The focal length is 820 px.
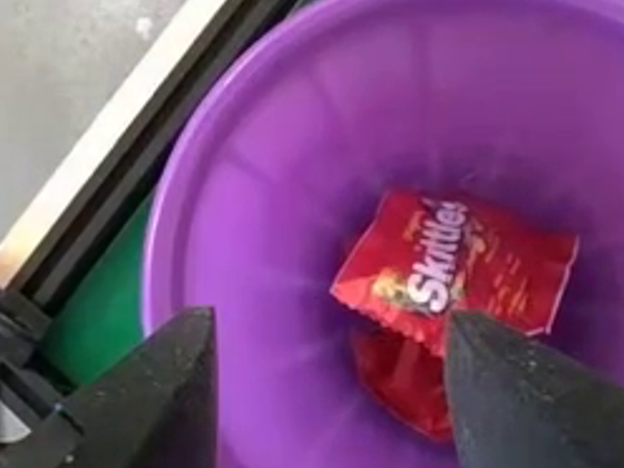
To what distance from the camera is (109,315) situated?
35.7 centimetres

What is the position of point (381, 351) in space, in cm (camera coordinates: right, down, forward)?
(2.5, 4.3, 30.4)

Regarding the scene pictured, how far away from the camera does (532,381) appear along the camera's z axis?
8.5 cm

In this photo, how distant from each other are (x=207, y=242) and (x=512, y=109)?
0.109 metres

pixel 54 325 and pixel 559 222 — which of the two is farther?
pixel 54 325

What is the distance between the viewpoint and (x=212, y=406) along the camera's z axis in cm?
9.5

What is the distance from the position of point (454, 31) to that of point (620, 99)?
0.164 feet

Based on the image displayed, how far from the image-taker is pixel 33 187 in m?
1.259

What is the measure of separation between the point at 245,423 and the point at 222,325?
0.093 ft

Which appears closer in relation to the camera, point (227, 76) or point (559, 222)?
point (227, 76)

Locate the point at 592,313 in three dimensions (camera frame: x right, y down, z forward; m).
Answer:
(0.102, 0.029, 0.307)

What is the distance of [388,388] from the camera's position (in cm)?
30.5

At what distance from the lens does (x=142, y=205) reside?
0.359m

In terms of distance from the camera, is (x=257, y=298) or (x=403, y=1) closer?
(x=403, y=1)

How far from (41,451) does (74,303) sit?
0.305 metres

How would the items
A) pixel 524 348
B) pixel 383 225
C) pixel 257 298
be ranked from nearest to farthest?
pixel 524 348, pixel 257 298, pixel 383 225

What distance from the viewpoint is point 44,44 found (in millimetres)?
1284

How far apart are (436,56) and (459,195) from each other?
86mm

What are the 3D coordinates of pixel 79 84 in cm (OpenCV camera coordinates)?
(-37.1, -23.8, 126.8)

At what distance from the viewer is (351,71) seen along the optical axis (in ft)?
0.792

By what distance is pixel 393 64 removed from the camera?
0.246 metres

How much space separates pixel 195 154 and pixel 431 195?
125 millimetres

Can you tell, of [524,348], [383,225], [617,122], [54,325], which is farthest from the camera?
[54,325]
